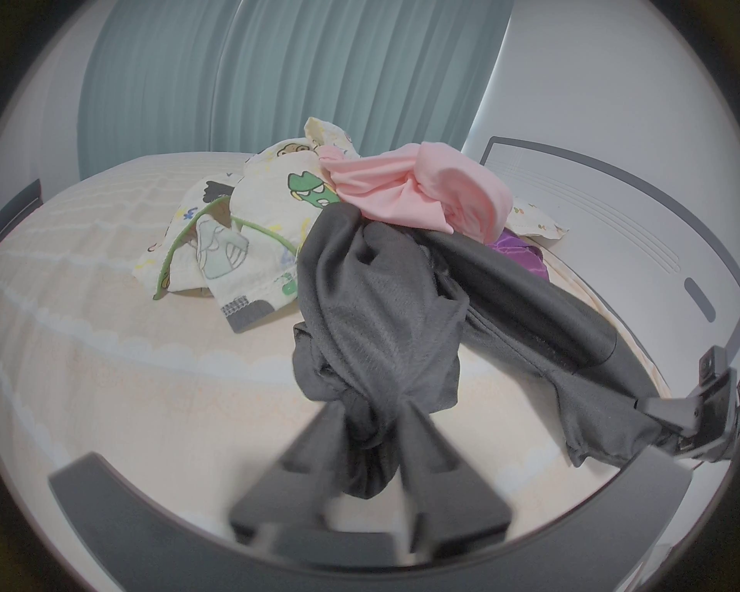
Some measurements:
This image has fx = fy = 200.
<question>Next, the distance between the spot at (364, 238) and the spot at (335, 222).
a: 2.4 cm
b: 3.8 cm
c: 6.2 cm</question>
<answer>a</answer>
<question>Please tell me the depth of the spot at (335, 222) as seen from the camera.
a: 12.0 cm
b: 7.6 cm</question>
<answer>a</answer>
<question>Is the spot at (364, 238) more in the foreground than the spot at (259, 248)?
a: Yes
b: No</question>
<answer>b</answer>
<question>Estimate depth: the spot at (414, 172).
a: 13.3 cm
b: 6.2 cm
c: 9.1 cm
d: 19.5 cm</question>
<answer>a</answer>
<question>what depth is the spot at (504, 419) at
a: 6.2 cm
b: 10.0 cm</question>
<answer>b</answer>
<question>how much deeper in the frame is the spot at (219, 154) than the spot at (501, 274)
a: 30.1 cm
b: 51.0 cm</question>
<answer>b</answer>
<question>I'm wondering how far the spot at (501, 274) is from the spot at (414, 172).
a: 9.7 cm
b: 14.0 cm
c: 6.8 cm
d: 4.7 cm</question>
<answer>a</answer>
